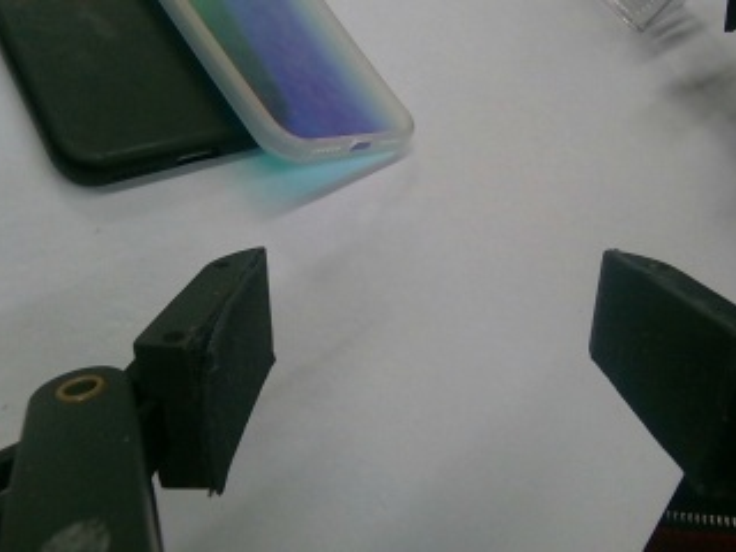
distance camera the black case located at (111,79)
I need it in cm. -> 16.4
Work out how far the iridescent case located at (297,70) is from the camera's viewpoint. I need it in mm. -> 190
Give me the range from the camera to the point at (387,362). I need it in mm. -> 164
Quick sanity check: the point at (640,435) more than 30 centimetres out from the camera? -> No
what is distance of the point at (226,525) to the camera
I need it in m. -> 0.129
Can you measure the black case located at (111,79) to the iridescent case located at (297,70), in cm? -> 6.4
